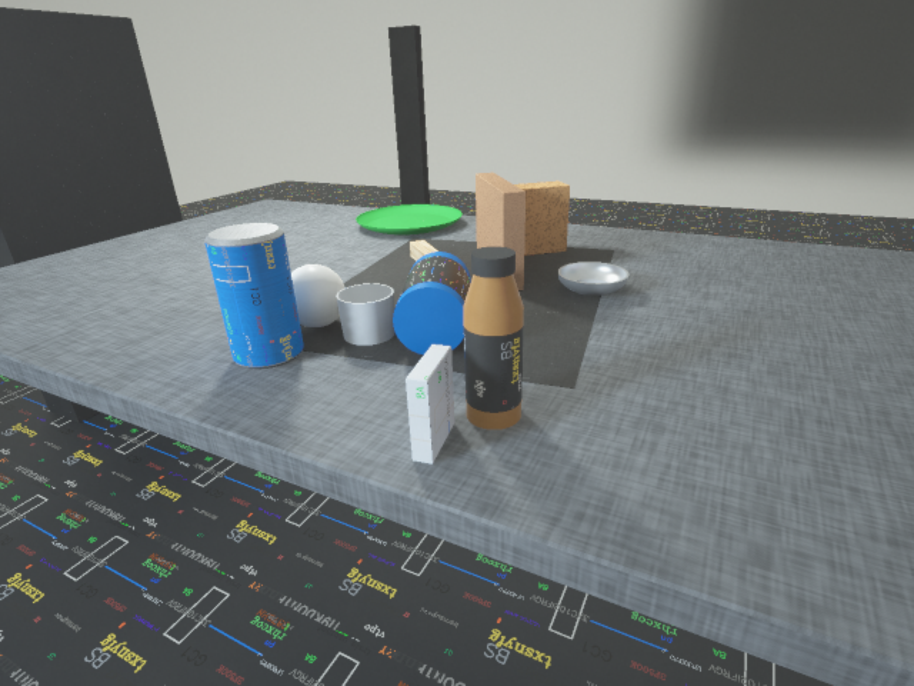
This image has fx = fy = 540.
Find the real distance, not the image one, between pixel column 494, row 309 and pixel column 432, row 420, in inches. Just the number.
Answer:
3.3
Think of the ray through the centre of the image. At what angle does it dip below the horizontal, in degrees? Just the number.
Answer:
26
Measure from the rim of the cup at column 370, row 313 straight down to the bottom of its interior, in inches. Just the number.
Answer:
1.5
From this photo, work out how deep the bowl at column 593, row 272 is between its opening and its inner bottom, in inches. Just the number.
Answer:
0.7
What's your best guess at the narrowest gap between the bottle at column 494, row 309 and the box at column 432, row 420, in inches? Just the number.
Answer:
0.4
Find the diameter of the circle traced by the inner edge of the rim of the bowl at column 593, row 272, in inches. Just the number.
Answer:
3.0
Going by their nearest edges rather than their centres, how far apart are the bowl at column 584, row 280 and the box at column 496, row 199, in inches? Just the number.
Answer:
1.6
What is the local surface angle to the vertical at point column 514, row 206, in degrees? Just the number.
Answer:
0
